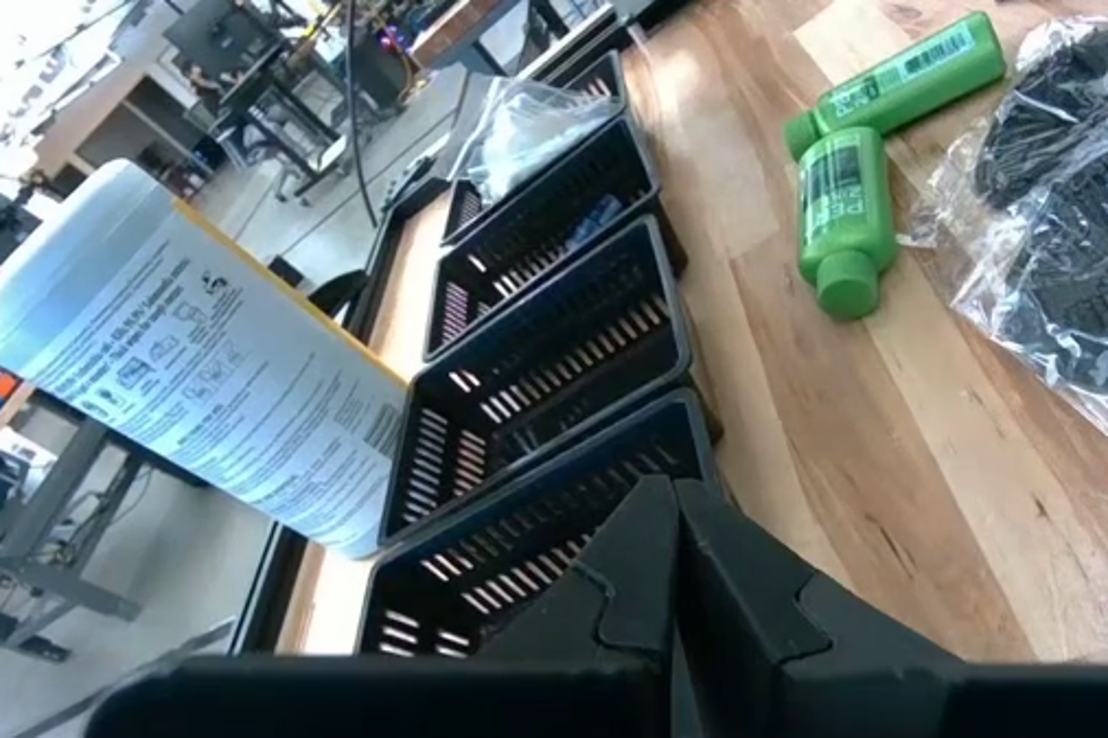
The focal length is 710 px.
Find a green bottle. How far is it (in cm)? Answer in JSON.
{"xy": [949, 64], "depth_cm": 30.6}
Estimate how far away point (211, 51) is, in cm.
473.6
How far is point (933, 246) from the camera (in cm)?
27.5
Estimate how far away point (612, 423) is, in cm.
25.1
